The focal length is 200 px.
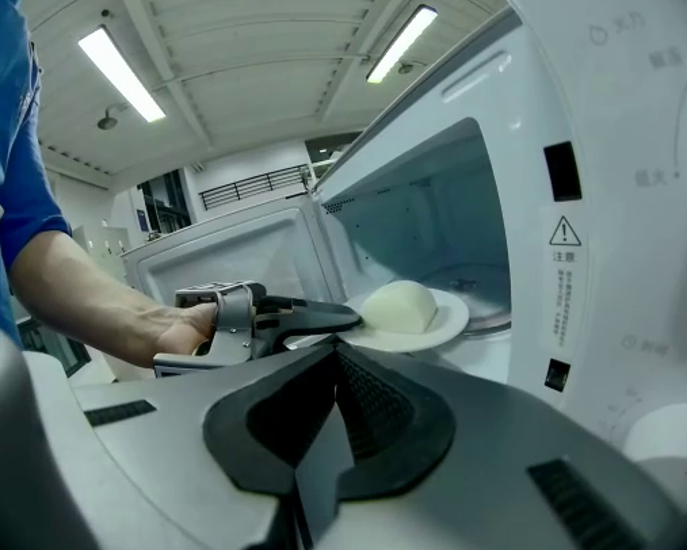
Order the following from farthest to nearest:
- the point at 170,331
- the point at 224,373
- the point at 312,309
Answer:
the point at 312,309
the point at 170,331
the point at 224,373

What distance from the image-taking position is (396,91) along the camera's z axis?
7.520ft

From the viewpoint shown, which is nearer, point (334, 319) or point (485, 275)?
point (334, 319)

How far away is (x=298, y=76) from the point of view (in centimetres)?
171.6

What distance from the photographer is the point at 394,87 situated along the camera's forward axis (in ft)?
7.14

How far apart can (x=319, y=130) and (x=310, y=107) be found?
0.45 metres

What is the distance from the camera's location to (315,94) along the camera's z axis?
215.9cm

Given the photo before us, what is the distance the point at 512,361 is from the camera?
0.10 metres

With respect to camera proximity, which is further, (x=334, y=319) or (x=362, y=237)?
(x=362, y=237)

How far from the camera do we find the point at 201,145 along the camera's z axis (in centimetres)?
237.9

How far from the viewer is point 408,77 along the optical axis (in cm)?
196.3

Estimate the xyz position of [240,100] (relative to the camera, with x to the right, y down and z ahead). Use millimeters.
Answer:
(-1333, -2172, 1839)

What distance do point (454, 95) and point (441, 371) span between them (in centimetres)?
12.4

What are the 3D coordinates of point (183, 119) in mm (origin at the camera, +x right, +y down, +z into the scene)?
(-2054, -1889, 1698)

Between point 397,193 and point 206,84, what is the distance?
8.616ft

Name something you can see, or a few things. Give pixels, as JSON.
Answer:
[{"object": "dial", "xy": [679, 436]}, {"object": "plate", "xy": [442, 324]}]

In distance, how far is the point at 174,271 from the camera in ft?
0.87

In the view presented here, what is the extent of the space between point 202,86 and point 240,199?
8.946ft
